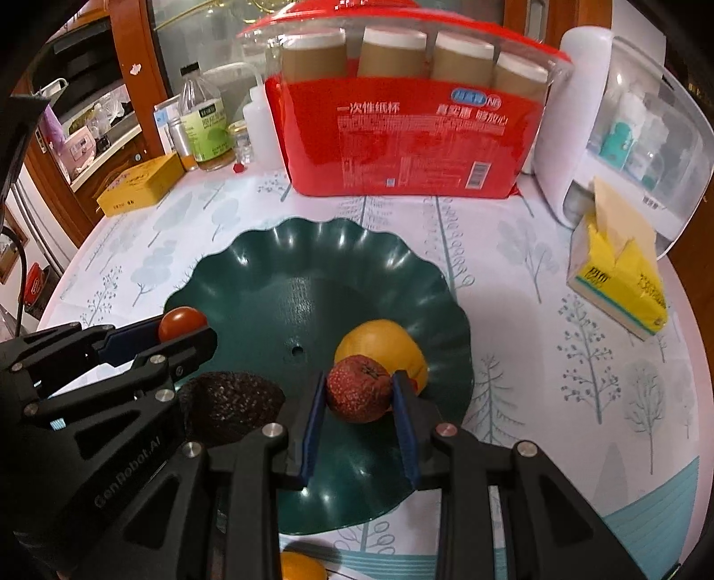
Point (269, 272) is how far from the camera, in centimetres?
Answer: 23.0 centimetres
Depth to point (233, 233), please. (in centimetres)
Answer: 27.4 centimetres
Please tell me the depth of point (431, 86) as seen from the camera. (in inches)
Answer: 6.7 inches
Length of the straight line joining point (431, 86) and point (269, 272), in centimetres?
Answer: 22.0 centimetres
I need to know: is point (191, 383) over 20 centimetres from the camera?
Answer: no
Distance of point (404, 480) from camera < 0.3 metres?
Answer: yes
